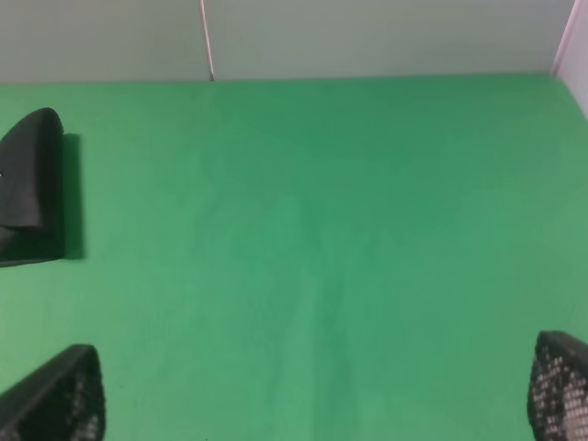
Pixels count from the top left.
Find the depth of the surface at (x=486, y=239). In meters, please.
0.486
depth check: the surface at (x=276, y=33) vs the black case at pixel (x=32, y=184), which is farther
surface at (x=276, y=33)
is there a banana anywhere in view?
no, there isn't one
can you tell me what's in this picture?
a mostly empty green surface with a black object at the left edge, a pale grey area along the top, and dark textured gripper fingers in the bottom corners.
Looking at this photo, what's the depth of the surface at (x=515, y=408) (meters)?
0.380
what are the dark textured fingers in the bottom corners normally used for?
gripping and picking things up
